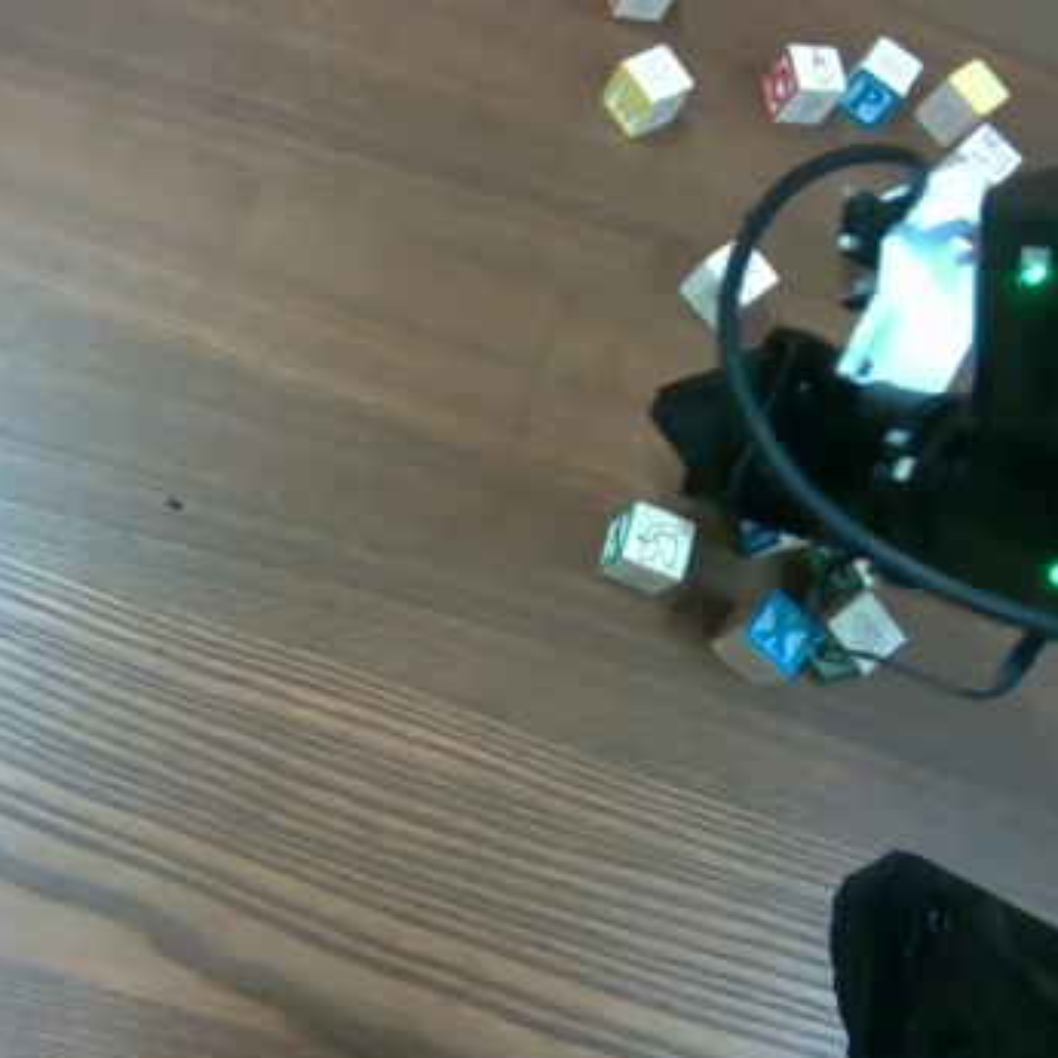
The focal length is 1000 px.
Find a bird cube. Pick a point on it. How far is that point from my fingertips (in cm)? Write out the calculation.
Where the fingertips would meet: pixel (376, 907), depth ≈ 9.5 cm
Bird cube: pixel (651, 87), depth ≈ 52.2 cm
Ahead = object depth - fingertip depth = 52.2 - 9.5 = 42.7 cm
Right of the fingertips ≈ 14.0 cm
Down from the fingertips ≈ -28.0 cm
Straight-line distance = √(ahead² + right² + down²) = √(42.7² + 14.0² + (-28.0)²) = 52.9 cm
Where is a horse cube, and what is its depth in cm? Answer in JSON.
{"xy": [890, 65], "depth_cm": 55.7}
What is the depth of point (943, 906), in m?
0.083
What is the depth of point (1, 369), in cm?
44.6
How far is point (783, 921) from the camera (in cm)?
44.2
